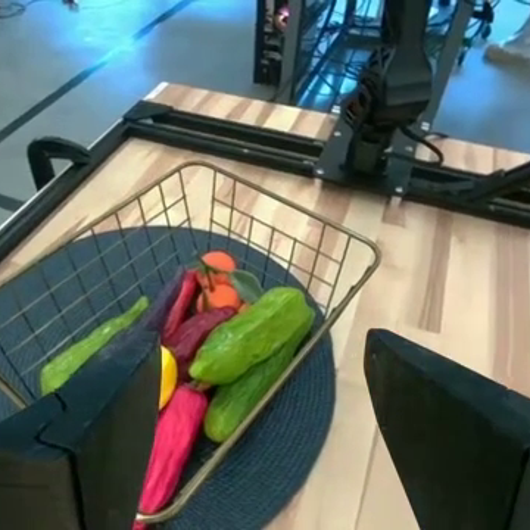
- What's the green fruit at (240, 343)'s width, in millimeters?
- 45 mm.
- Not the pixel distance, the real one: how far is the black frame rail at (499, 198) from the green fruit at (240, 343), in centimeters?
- 46.4 cm.
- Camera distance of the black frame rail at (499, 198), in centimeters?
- 64.1 cm.
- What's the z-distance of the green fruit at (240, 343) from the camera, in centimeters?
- 40.0 cm.
